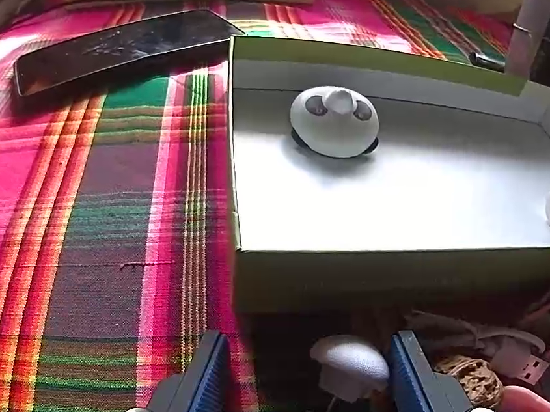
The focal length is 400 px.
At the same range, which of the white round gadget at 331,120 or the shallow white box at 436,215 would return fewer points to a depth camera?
The white round gadget
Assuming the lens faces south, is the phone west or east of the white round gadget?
East
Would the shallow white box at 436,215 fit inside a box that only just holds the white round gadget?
No
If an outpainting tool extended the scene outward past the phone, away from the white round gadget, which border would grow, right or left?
Left
